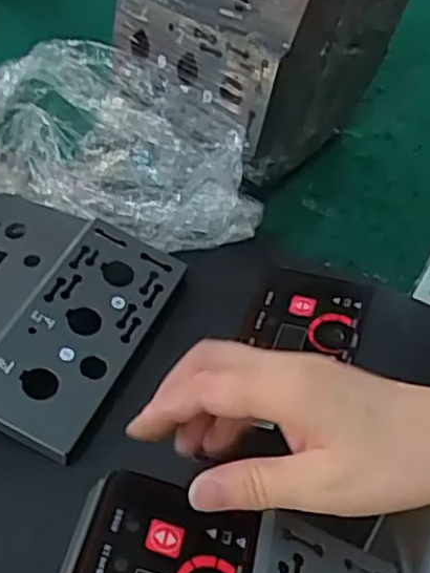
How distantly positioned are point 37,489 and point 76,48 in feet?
0.925

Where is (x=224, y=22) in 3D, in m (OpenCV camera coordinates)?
(0.006, -0.175, 0.497)

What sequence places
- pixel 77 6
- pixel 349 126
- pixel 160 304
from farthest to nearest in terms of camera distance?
pixel 77 6 > pixel 349 126 > pixel 160 304

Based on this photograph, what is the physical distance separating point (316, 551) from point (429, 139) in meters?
0.394

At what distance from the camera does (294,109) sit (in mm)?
519

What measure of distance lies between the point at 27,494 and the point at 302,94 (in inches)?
12.84

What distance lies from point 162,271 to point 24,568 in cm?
19.9

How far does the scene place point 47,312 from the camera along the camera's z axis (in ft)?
1.379

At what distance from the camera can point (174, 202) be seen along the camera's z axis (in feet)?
1.583

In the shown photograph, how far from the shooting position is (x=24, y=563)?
34.4 cm

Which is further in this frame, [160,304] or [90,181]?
[90,181]

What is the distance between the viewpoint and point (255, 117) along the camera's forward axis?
1.651 ft

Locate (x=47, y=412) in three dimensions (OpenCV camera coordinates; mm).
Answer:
(-93, 70, 382)

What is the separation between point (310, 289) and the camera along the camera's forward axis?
0.460m

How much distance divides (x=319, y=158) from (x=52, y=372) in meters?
0.282

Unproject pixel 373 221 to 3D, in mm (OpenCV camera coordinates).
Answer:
(115, -45, 521)

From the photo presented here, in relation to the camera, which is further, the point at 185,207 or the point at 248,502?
the point at 185,207

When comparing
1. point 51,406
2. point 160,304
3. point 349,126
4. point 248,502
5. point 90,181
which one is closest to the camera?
point 248,502

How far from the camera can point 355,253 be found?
50.0 cm

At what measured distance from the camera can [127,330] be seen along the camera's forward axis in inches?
16.76

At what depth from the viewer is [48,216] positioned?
18.91 inches

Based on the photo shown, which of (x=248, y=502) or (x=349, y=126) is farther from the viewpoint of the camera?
(x=349, y=126)

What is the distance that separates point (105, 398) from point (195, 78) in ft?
0.824
